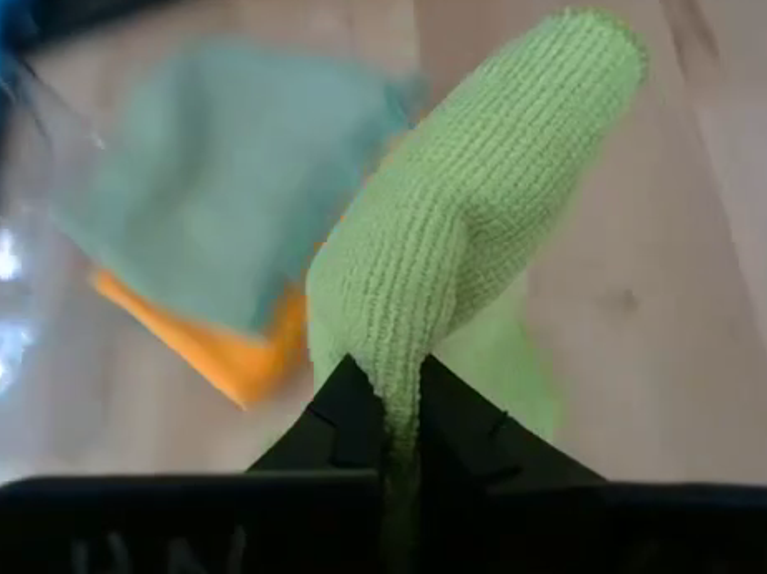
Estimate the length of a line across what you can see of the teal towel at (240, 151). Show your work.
Real size ≈ 18.7 cm
Endpoints: (141, 294), (308, 54)
Apparent size = sqrt((308 - 141)^2 + (294 - 54)^2) = 292 px
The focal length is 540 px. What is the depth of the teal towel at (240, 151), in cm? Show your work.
Distance = focal length * real size / apparent size = 540 * 18.7 / 292 = 34.6 cm
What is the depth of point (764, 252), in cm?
24.6
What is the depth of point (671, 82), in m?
0.28
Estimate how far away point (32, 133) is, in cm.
47.7
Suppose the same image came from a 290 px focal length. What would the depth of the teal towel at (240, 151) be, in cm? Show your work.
Distance = focal length * real size / apparent size = 290 * 18.7 / 292 = 18.6 cm
